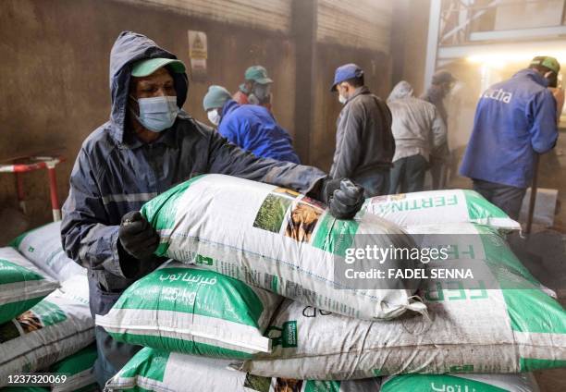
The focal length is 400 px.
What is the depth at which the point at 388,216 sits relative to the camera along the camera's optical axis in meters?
1.81

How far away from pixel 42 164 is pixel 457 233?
2.63 meters

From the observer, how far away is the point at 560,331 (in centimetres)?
116

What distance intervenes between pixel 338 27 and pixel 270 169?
6.58m

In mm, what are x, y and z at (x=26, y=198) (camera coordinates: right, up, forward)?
(-2138, -19, 3342)

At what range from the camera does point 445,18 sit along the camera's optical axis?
23.2ft

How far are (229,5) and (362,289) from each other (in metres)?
5.07

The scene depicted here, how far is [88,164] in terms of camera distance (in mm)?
1521

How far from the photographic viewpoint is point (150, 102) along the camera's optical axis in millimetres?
1599

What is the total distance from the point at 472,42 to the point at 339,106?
8.24 feet

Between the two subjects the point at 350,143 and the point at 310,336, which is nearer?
the point at 310,336

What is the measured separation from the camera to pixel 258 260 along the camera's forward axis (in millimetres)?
1257

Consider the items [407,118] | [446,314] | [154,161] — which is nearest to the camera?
[446,314]

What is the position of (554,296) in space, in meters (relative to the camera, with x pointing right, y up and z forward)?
(0.96, -0.36, 1.42)

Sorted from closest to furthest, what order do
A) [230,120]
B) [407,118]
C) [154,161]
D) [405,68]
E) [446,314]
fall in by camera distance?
[446,314] → [154,161] → [230,120] → [407,118] → [405,68]

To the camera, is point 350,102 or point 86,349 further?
point 350,102

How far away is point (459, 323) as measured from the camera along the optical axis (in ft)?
3.91

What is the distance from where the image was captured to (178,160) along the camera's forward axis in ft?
5.46

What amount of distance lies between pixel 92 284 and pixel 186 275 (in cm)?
50

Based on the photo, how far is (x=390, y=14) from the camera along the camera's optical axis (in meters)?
9.60

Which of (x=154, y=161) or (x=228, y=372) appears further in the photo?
(x=154, y=161)

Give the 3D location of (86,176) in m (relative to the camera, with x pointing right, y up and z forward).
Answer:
(-0.74, 0.08, 1.51)

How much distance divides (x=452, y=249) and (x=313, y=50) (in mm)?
5779
